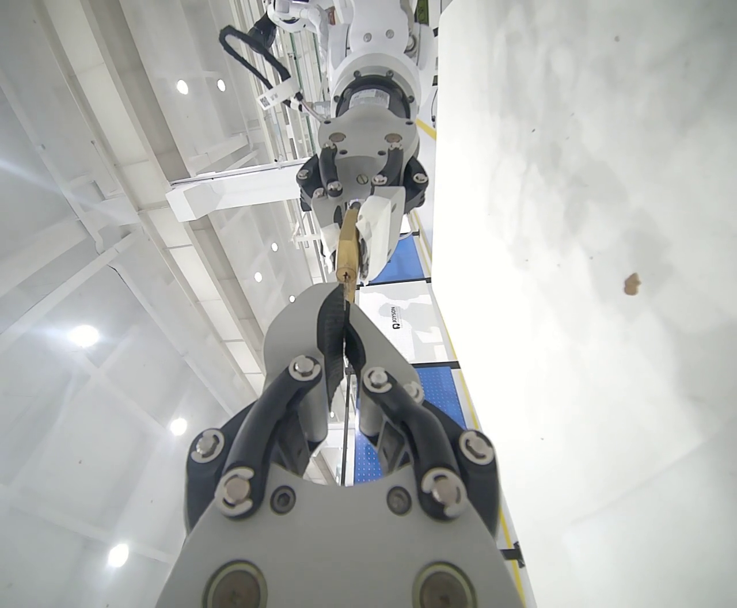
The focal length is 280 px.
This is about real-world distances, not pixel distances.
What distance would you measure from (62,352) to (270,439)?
372.9 centimetres

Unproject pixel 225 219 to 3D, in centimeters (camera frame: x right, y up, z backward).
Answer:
(-201.7, 143.5, -445.9)

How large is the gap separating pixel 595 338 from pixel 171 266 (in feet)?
15.059

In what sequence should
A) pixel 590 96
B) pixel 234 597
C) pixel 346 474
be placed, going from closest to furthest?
pixel 234 597, pixel 590 96, pixel 346 474

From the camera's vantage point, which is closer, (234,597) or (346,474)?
(234,597)

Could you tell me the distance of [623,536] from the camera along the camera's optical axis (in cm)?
15.9

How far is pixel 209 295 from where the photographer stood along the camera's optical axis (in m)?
4.204

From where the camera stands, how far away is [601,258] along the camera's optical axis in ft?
0.586

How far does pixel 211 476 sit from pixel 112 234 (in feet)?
13.756

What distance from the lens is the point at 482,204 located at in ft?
1.254

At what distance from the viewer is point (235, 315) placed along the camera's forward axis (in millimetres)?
4664

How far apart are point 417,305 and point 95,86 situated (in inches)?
175.24

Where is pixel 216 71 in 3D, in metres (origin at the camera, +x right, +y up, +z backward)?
(-2.142, 3.841, -4.229)

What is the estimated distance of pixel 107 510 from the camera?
2.731m

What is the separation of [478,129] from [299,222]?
5.963m

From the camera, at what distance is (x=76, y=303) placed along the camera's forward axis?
8.782ft

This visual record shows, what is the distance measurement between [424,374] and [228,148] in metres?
4.861

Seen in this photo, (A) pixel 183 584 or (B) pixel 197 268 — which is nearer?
(A) pixel 183 584

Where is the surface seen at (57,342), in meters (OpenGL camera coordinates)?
(-2.829, -0.345, -2.482)

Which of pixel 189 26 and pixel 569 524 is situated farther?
pixel 189 26

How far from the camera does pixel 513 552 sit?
4.996 ft

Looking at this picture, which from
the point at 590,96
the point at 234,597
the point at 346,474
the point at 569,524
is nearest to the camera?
the point at 234,597

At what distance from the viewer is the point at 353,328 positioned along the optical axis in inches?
4.50
